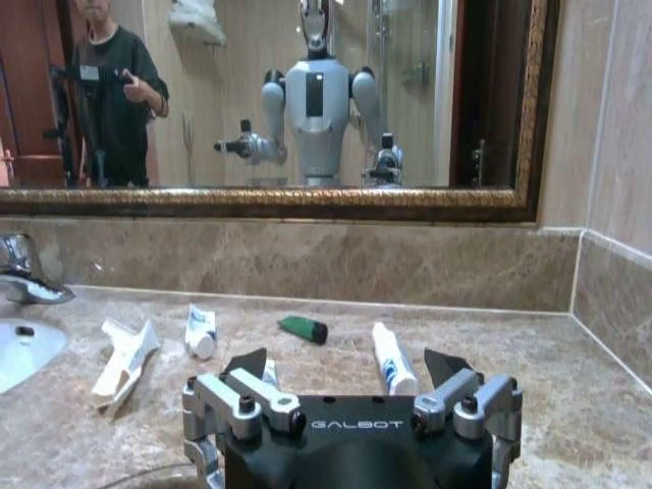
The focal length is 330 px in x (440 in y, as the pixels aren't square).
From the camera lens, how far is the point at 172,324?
2.044ft

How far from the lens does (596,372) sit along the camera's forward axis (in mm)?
476

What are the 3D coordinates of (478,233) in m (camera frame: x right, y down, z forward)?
(0.279, -0.027, 0.623)

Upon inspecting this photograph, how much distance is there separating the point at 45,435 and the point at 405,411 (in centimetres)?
46.0

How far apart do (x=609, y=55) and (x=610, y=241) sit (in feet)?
0.75

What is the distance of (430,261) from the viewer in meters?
0.65

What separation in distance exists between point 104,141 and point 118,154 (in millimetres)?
70

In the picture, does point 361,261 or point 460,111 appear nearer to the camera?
point 361,261

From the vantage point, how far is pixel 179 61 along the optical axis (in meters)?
2.44

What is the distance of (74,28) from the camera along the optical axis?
198.7 centimetres

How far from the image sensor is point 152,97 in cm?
156.8

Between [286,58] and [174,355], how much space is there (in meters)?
2.50

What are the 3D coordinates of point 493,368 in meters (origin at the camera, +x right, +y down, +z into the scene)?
(0.244, 0.129, 0.492)

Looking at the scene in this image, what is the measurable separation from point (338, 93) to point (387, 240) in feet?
2.96

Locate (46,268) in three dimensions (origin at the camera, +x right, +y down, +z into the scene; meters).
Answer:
(-0.683, 0.028, 0.796)

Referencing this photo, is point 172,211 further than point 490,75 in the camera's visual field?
No

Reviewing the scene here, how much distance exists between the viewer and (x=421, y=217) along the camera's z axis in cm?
63.7

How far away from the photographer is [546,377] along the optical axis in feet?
1.55

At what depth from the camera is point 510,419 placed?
15.1 centimetres

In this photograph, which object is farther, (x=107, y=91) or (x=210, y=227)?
(x=107, y=91)

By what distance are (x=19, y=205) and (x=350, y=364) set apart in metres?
0.84

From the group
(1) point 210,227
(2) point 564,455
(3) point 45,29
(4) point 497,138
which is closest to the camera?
(2) point 564,455

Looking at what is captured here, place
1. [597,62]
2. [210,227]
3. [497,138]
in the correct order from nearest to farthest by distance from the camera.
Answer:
[597,62], [210,227], [497,138]
